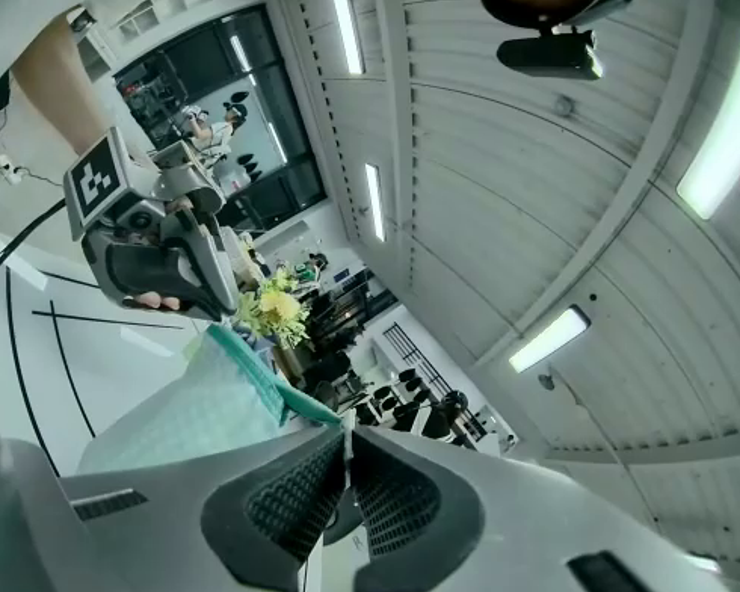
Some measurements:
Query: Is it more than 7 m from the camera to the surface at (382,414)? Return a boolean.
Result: false
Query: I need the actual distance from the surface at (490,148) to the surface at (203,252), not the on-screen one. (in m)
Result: approx. 2.12 m
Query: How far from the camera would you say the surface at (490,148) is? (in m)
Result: approx. 1.57 m
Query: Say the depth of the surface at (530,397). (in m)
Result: approx. 2.66 m
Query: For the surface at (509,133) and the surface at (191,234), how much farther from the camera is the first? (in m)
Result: approx. 1.19 m
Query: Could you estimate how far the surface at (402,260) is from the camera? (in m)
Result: approx. 3.77 m
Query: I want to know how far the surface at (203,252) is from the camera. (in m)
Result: approx. 0.17 m
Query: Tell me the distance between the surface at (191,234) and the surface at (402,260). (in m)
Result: approx. 3.71 m
